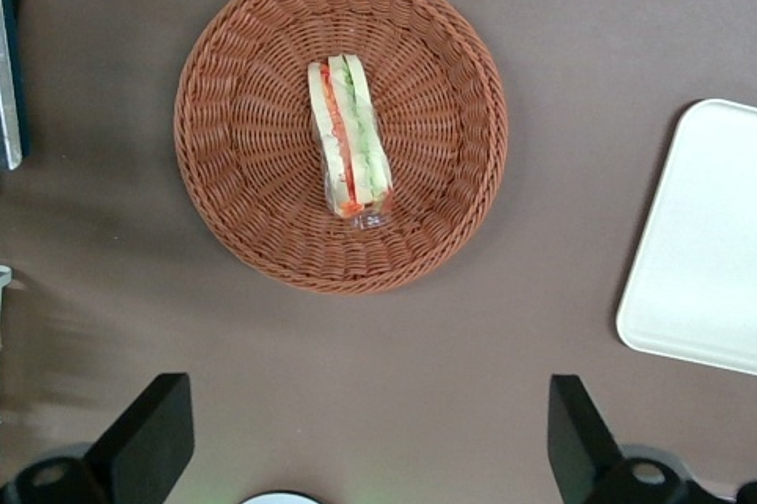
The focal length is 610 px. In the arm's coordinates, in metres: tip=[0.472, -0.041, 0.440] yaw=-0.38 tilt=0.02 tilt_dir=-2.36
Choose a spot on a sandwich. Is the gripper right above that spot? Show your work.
Sandwich: at (349, 134)
Spot straight below the gripper: (408, 162)
Gap right in the image ≈ -0.046 m
Gap up in the image ≈ 0.034 m
Image right, in the arm's axes = (cos(yaw), sin(yaw)) = (cos(-0.38), sin(-0.38)) = (0.929, -0.371)
Image up, in the arm's axes = (-sin(yaw), cos(yaw)) = (0.371, 0.929)
Move = gap right × image right + gap up × image up = -0.046 × (0.929, -0.371) + 0.034 × (0.371, 0.929) = (-0.030, 0.049) m
Goal = tip + move = (0.472, -0.041) + (-0.030, 0.049) = (0.442, 0.008) m
Distance to move = √((-0.030)² + 0.049²) = 0.057 m
Lined up (within 0.02 m)? 0.057 ≥ 0.02, so no
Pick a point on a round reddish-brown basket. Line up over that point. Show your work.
Round reddish-brown basket: at (245, 198)
Spot straight below the gripper: (408, 162)
Gap right in the image ≈ -0.155 m
Gap up in the image ≈ -0.032 m
Image right, in the arm's axes = (cos(yaw), sin(yaw)) = (cos(-0.38), sin(-0.38)) = (0.929, -0.371)
Image up, in the arm's axes = (-sin(yaw), cos(yaw)) = (0.371, 0.929)
Move = gap right × image right + gap up × image up = -0.155 × (0.929, -0.371) + (-0.032) × (0.371, 0.929) = (-0.156, 0.028) m
Goal = tip + move = (0.472, -0.041) + (-0.156, 0.028) = (0.316, -0.013) m
Distance to move = √((-0.156)² + 0.028²) = 0.158 m
Lined up before moving (within 0.02 m)? 0.158 ≥ 0.02, so no
